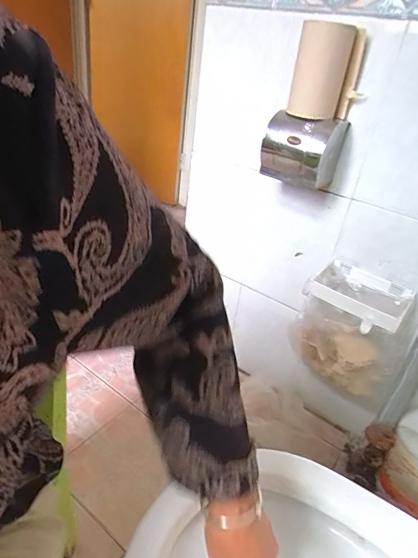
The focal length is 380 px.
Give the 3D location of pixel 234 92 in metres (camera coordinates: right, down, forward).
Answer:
(0.057, -0.420, 0.857)

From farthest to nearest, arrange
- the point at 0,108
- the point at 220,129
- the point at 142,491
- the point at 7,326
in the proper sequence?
the point at 220,129 > the point at 142,491 > the point at 7,326 > the point at 0,108

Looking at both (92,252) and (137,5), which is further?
(137,5)

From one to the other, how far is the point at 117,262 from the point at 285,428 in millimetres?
823

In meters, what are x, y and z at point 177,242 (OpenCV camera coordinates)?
(-0.028, -0.033, 0.346)

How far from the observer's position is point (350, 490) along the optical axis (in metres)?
0.487

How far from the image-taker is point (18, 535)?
31.4 centimetres

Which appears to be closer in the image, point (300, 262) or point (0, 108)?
point (0, 108)

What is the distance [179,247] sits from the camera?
13.46 inches

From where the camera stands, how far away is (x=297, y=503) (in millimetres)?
522

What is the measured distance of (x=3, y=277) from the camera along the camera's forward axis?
0.203 m

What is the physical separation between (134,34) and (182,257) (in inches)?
67.50

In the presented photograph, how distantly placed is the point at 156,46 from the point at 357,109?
117.1 centimetres

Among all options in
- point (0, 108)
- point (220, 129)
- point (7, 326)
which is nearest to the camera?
point (0, 108)

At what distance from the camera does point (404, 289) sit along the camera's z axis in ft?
2.487

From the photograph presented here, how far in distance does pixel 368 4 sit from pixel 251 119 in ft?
0.926

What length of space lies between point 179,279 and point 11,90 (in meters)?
0.199

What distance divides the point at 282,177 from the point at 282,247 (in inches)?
8.41

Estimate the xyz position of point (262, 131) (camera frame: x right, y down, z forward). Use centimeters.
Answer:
(11.5, -31.4, 80.8)

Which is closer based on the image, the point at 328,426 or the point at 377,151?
the point at 377,151

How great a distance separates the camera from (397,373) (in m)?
0.744

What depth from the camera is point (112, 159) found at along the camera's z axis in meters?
0.255

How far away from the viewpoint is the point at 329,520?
0.512 metres
